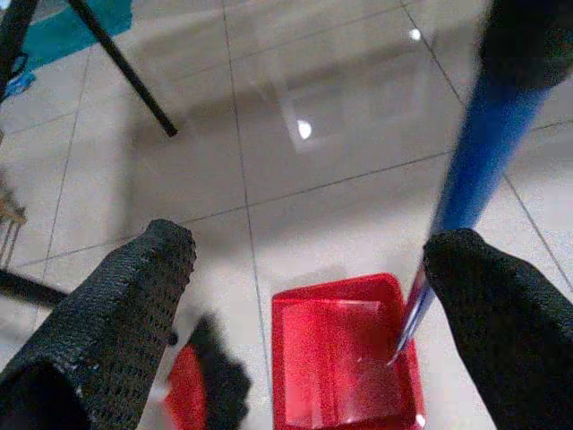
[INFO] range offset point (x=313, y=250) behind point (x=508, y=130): 67.8cm
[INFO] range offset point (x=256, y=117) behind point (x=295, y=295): 24.7cm
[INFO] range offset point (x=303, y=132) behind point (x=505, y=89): 82.8cm
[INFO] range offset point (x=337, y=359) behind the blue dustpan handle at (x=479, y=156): 56.1cm
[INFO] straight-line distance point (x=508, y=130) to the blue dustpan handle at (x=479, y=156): 1.3cm
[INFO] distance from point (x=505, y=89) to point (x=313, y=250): 70.0cm
